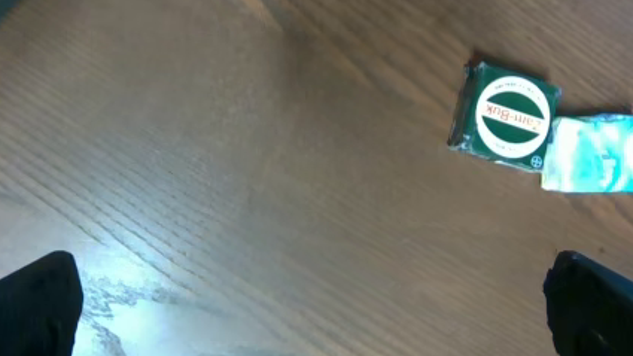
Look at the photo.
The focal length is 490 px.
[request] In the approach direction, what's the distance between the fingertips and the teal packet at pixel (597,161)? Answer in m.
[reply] 0.213 m
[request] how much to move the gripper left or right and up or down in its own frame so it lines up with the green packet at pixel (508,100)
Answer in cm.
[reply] 13.7 cm to the right; 6.8 cm down
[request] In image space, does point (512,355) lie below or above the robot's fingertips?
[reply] below
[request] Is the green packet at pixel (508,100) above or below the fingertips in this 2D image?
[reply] above
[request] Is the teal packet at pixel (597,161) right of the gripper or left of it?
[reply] right
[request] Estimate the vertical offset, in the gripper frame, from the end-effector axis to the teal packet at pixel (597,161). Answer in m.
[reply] 0.106 m down
